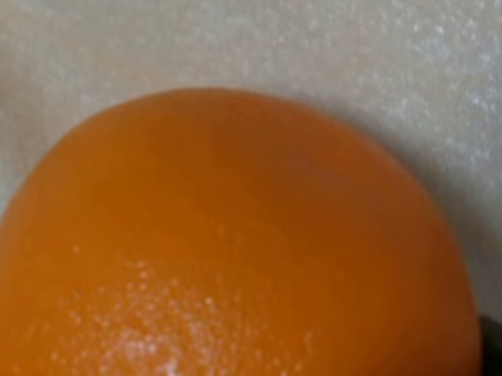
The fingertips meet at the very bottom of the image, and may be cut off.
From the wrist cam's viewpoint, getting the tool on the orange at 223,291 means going up.
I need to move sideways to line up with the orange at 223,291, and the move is 0.2 inches to the right.
